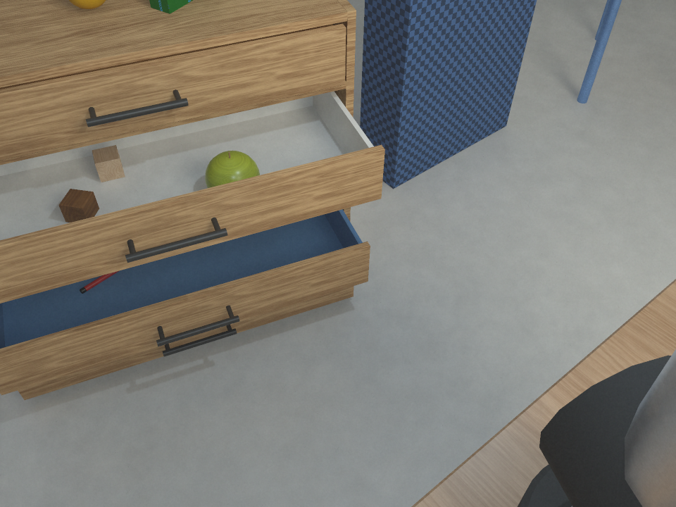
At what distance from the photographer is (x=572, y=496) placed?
1.091ft

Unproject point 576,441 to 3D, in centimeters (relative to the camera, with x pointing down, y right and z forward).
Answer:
(9.5, 12.0, 32.2)

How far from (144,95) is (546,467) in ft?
2.356

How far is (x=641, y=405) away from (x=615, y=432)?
0.79 inches

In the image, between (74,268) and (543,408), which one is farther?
(74,268)

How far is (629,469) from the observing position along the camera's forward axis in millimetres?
294

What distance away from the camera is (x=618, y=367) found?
0.505 metres

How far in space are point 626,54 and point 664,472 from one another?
201.5 centimetres

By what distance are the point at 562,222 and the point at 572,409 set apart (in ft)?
4.018

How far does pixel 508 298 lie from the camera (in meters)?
1.321

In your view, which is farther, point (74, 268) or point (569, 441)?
point (74, 268)

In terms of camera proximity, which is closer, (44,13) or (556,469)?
(556,469)

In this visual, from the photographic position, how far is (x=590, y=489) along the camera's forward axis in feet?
1.031

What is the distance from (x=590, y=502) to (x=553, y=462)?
3.4 centimetres

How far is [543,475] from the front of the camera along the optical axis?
408mm

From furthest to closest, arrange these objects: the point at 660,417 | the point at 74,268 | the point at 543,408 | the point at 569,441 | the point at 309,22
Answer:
1. the point at 309,22
2. the point at 74,268
3. the point at 543,408
4. the point at 569,441
5. the point at 660,417

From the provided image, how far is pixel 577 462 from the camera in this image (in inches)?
12.66

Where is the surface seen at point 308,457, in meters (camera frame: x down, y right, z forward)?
(0.346, -0.051, 1.081)

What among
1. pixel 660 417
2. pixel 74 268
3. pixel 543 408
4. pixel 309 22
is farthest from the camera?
pixel 309 22

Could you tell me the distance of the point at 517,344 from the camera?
124.1 centimetres

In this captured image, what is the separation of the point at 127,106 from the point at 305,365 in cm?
57.3

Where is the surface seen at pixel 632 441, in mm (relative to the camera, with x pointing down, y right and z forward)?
(86, 136, 294)

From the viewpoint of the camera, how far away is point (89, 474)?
1.058m
